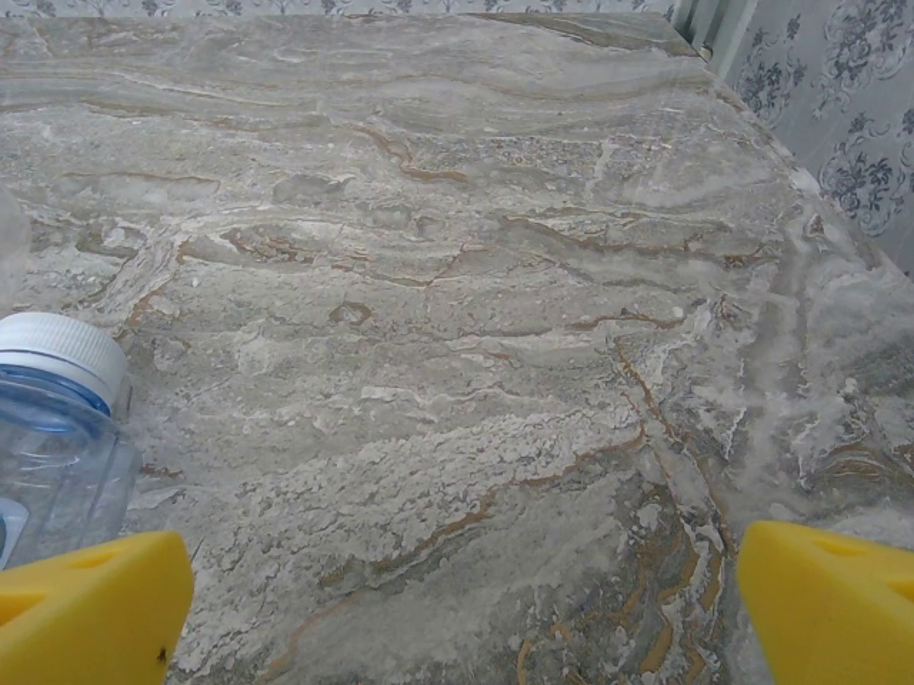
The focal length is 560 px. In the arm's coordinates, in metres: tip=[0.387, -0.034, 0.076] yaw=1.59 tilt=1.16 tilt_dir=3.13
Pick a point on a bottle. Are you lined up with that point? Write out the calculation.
Bottle: pixel (67, 467)
Spot straight below the gripper: (452, 642)
Error right in the image ≈ -0.112 m
Error up in the image ≈ 0.045 m
Image right, in the arm's axes = (cos(yaw), sin(yaw)) = (cos(1.59), sin(1.59)) = (-0.019, 1.000)
Image up, in the arm's axes = (-sin(yaw), cos(yaw)) = (-1.000, -0.019)
Move = error right × image right + error up × image up = -0.112 × (-0.019, 1.000) + 0.045 × (-1.000, -0.019) = (-0.043, -0.113) m
New position = tip + move = (0.387, -0.034) + (-0.043, -0.113) = (0.344, -0.147) m
Distance to move = √((-0.043)² + (-0.113)²) = 0.121 m
Lined up (within 0.02 m)? 0.121 ≥ 0.02, so no
